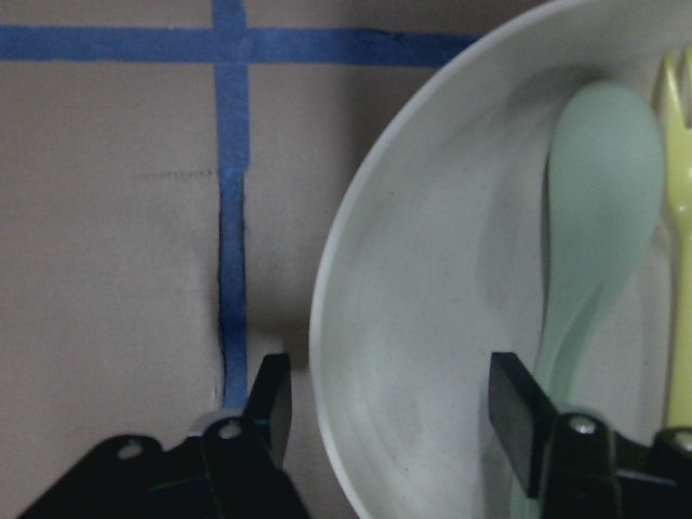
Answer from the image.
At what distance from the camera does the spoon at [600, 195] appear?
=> Seen from the camera, the spoon at [600, 195] lies at a depth of 0.154 meters.
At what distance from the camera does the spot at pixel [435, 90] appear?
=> Seen from the camera, the spot at pixel [435, 90] lies at a depth of 0.135 meters.
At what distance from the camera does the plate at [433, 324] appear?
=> Seen from the camera, the plate at [433, 324] lies at a depth of 0.175 meters.
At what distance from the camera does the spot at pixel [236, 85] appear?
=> Seen from the camera, the spot at pixel [236, 85] lies at a depth of 0.157 meters.
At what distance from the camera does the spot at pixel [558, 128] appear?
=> Seen from the camera, the spot at pixel [558, 128] lies at a depth of 0.156 meters.
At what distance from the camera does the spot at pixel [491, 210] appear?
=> Seen from the camera, the spot at pixel [491, 210] lies at a depth of 0.169 meters.
